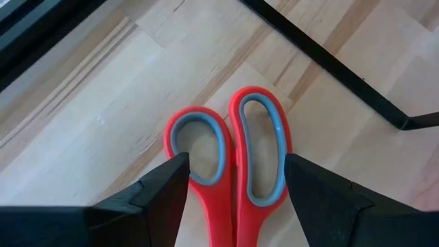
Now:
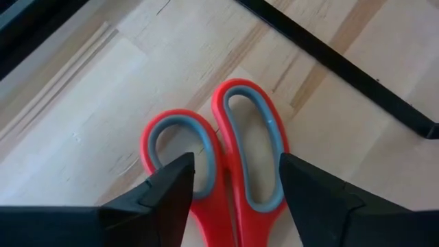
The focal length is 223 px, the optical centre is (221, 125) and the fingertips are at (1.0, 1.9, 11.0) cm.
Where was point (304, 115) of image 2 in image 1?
[301, 107]
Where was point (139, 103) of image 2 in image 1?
[156, 92]
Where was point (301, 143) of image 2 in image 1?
[300, 135]
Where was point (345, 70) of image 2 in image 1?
[337, 70]
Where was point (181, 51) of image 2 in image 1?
[194, 46]
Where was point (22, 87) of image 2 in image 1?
[50, 74]
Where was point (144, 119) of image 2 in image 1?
[161, 106]
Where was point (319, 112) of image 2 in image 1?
[313, 104]
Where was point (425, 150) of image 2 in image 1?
[400, 140]
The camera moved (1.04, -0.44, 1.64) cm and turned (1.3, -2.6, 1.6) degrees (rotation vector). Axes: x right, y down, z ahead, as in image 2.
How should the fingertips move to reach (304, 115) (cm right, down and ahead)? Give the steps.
In image 1: (301, 107)
Lens distortion: small
Without the rotation = (301, 107) rotated by (-1.3, 2.6, -1.6) degrees = (312, 109)
Shift in x = 312 - 304 = 8 px, too small to triangulate
Depth by eye ~ 11.7 cm
Right of the camera = (x - centre x) * depth / focal length = (304 - 221) * 11.7 / 223 = 4.4 cm
Down from the camera = (y - centre y) * depth / focal length = (115 - 125) * 11.7 / 223 = -0.5 cm
Offset = (right, down, depth) - fingertips = (4.4, -0.5, 11.7) - (1.0, 1.9, 11.0) = (3.4, -2.4, 0.7) cm
Between the fingers? no
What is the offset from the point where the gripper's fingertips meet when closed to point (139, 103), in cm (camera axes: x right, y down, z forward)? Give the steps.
In image 1: (156, 92)
Lens distortion: small
Without the rotation = (156, 92) rotated by (-1.3, 2.6, -1.6) degrees = (166, 99)
Shift in x = 166 - 139 = 27 px
Pixels from centre = 166 - 221 = -55 px
Depth = (focal length * move right - pixels from centre * move ahead) / shift = (223 * 1.04 - (-55) * 1.64) / 27 = (231.92 - (-90.2)) / 27 = 322.12 / 27 = 11.9 cm
Right of the camera = (x - centre x) * depth / focal length = (139 - 221) * 11.9 / 223 = -4.4 cm
Down from the camera = (y - centre y) * depth / focal length = (103 - 125) * 11.9 / 223 = -1.2 cm
Offset = (right, down, depth) - fingertips = (-4.4, -1.2, 11.9) - (1.0, 1.9, 11.0) = (-5.4, -3.1, 0.9) cm
Between the fingers? no
